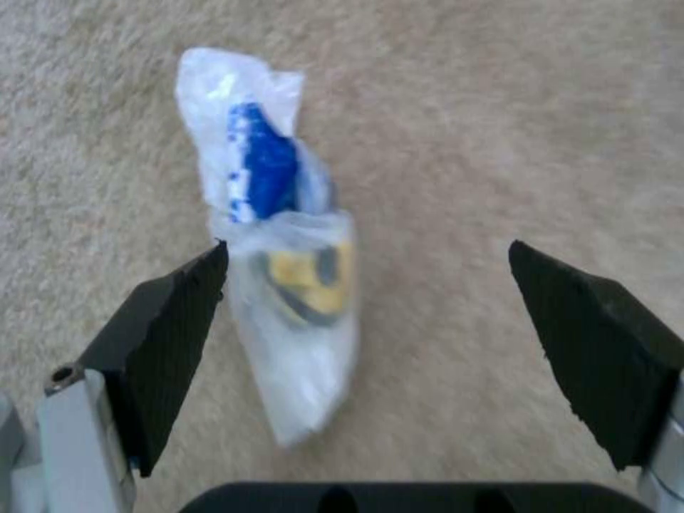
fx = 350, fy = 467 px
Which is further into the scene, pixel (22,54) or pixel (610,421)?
pixel (22,54)
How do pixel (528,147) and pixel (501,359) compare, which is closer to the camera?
pixel (501,359)
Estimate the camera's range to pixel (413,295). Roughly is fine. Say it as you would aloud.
nineteen centimetres
